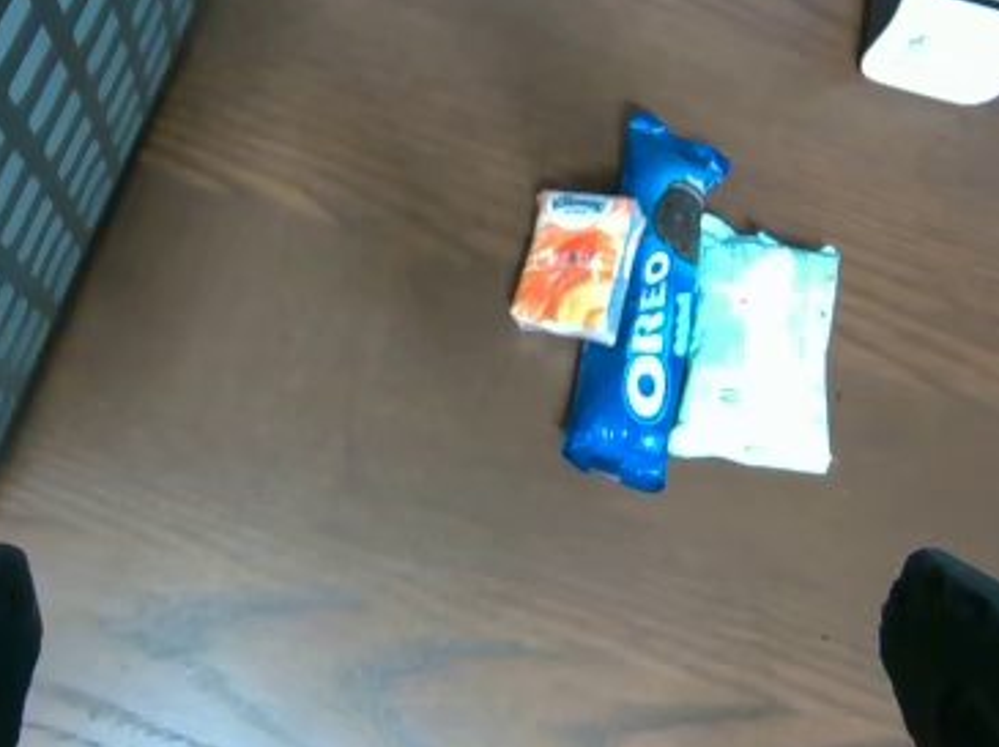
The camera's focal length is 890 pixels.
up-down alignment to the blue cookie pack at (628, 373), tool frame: down 16.1 centimeters
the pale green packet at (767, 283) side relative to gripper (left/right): right
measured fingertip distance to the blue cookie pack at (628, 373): 35.4 centimeters
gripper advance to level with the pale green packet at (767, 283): 33.7 centimeters
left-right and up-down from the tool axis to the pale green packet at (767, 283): right 15.9 centimeters; down 12.8 centimeters
